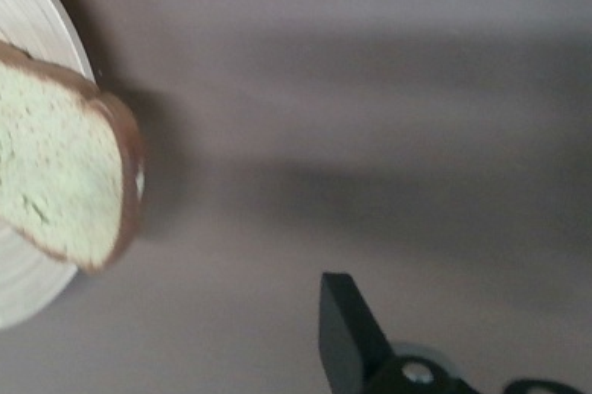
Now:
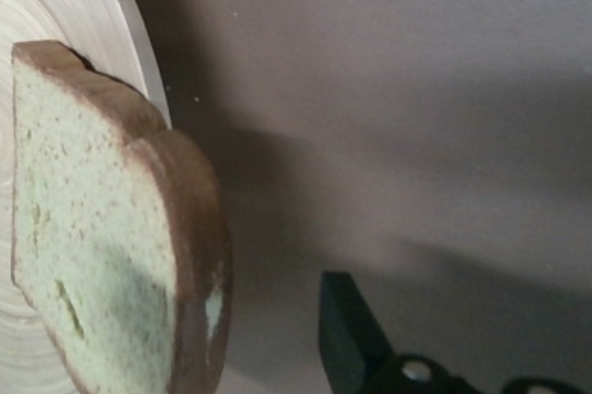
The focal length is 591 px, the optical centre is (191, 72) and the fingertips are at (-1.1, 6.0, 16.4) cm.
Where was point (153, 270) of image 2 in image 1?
[106, 168]
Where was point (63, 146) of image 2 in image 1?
[27, 109]
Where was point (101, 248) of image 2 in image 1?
[65, 165]
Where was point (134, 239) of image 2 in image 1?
[92, 155]
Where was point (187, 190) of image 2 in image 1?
[124, 124]
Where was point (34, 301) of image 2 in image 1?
out of view
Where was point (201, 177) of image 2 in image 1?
[129, 117]
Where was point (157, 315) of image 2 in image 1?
[109, 191]
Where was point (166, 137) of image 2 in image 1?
[107, 97]
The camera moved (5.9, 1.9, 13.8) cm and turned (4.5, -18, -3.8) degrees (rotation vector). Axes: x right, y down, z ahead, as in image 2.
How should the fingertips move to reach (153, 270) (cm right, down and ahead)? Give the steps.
In image 1: (106, 168)
Lens distortion: small
With the camera's turn undone = (106, 168) rotated by (-4.5, 18, 3.8) degrees = (285, 217)
Disparity in x = 285 - 153 = 132 px
Pixels from centre = 285 - 191 = 94 px
Depth = (focal length * move right - pixels from centre * move ahead) / disparity = (591 * 5.9 - 94 * 13.8) / 132 = (3486.9 - 1297.2) / 132 = 2189.7 / 132 = 16.6 cm
Right of the camera = (x - centre x) * depth / focal length = (153 - 191) * 16.6 / 591 = -1.1 cm
Down from the camera = (y - centre y) * depth / focal length = (270 - 72) * 16.6 / 591 = 5.6 cm
Offset = (right, down, depth) - fingertips = (-1.1, 5.6, 16.6) - (-1.1, 6.0, 16.4) = (0.0, -0.4, 0.2) cm
Would closing now pinch that exact spot? yes
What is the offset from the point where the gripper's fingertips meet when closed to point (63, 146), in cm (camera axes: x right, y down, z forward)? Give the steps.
In image 1: (27, 109)
Lens distortion: small
With the camera's turn undone = (27, 109) rotated by (-4.5, 18, 3.8) degrees = (213, 149)
Disparity in x = 213 - 63 = 150 px
Pixels from centre = 213 - 191 = 22 px
Depth = (focal length * move right - pixels from centre * move ahead) / disparity = (591 * 5.9 - 22 * 13.8) / 150 = (3486.9 - 303.6) / 150 = 3183.3 / 150 = 21.2 cm
Right of the camera = (x - centre x) * depth / focal length = (63 - 191) * 21.2 / 591 = -4.6 cm
Down from the camera = (y - centre y) * depth / focal length = (146 - 72) * 21.2 / 591 = 2.7 cm
Offset = (right, down, depth) - fingertips = (-4.6, 2.7, 21.2) - (-1.1, 6.0, 16.4) = (-3.5, -3.3, 4.8) cm
Would closing now pinch that exact spot? no
